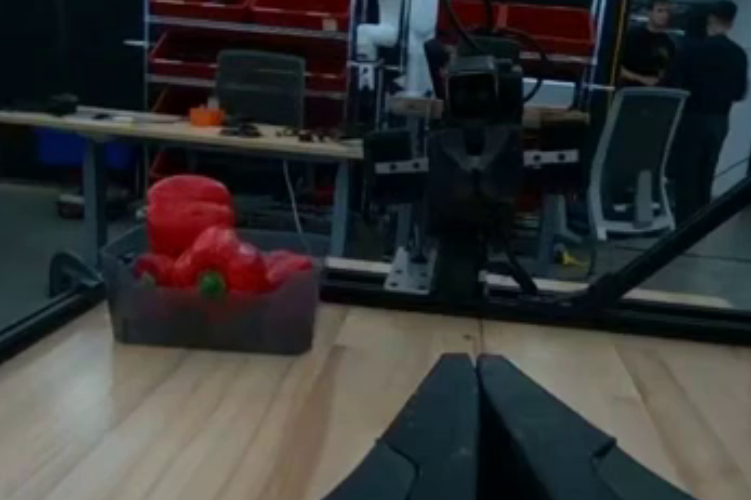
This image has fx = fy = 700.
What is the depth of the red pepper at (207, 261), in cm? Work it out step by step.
Real size ~ 7.3 cm
Edges: (176, 261), (262, 261)
Apparent size = 262 - 176 = 86 px
Depth = focal length * real size / apparent size = 700 * 7.3 / 86 = 59.4 cm
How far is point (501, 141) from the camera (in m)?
0.559
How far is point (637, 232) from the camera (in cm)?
318.0
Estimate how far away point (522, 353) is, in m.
0.677
